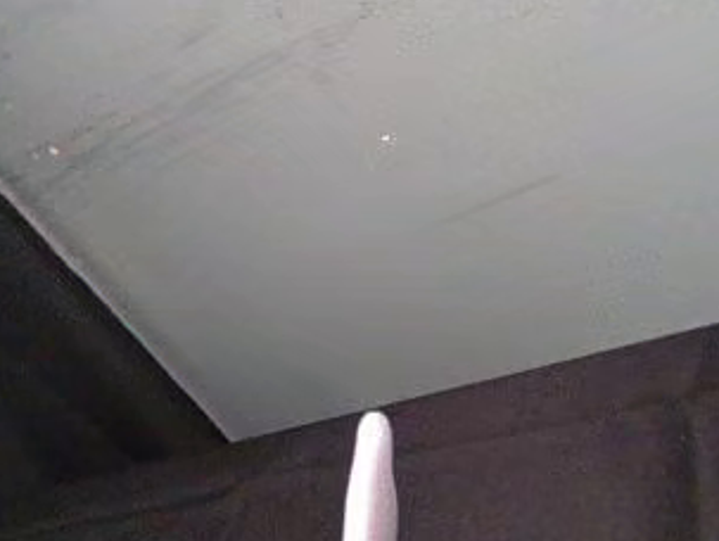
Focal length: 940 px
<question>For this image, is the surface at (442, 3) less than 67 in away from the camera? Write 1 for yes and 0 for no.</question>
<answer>1</answer>
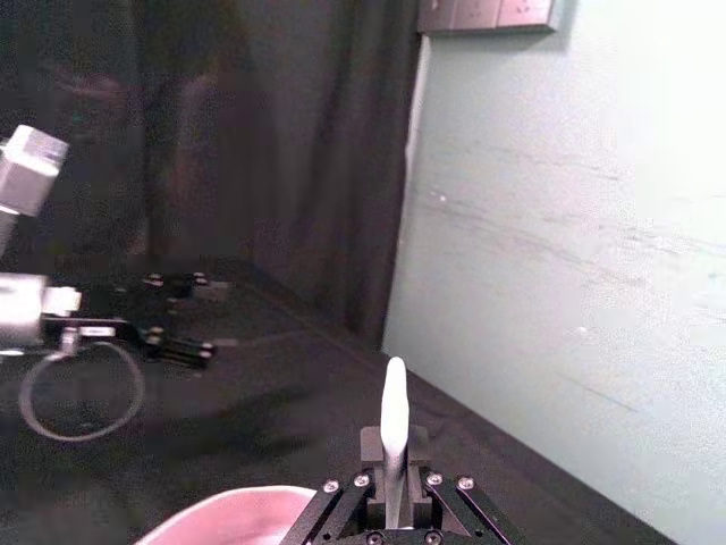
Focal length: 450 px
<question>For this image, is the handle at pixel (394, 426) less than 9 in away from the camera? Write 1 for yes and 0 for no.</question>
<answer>1</answer>
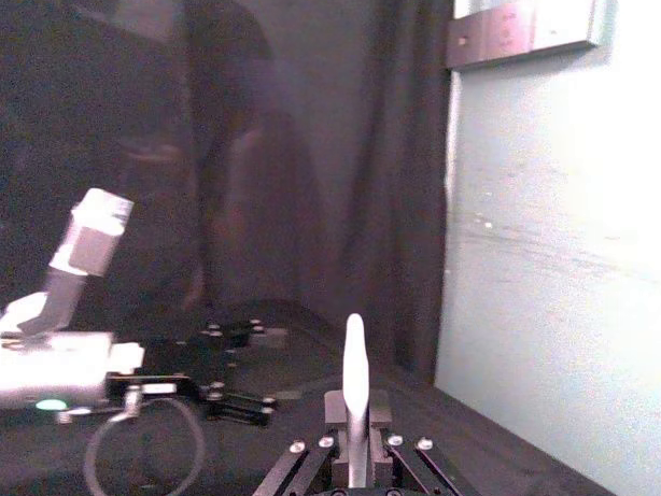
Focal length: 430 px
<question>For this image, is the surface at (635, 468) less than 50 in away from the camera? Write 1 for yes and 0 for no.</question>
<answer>1</answer>
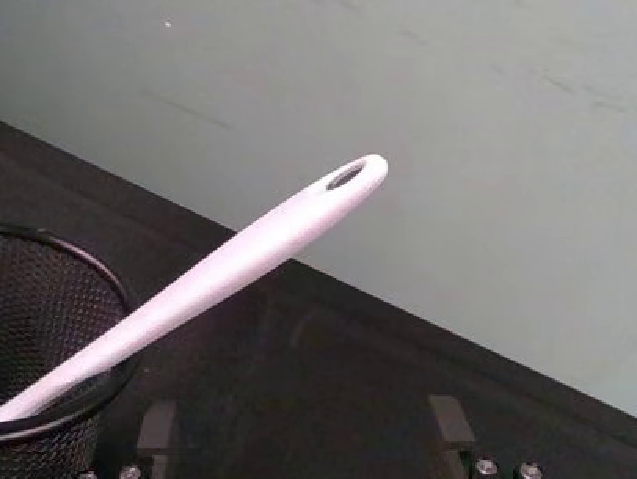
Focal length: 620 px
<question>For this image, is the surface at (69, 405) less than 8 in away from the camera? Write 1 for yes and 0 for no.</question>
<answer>1</answer>
